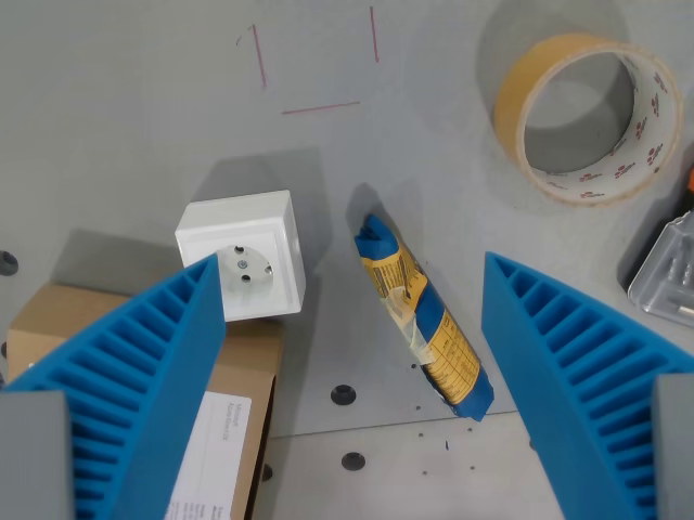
The distance from the camera to the cardboard box near (64, 325) is 38.3 cm.
The blue bag near (421, 320) appears at a camera distance of 40.5 cm.
Looking through the camera, the point at (292, 56) is about 36.4 cm away.
The z-distance from the camera to the white socket near (247, 255) is 37.9 cm.
The image puts the grey table near (130, 108) at a depth of 37.5 cm.
Relative to the camera, the point at (438, 252) sits at a depth of 41.9 cm.
From the lens, the point at (450, 68) is about 36.9 cm away.
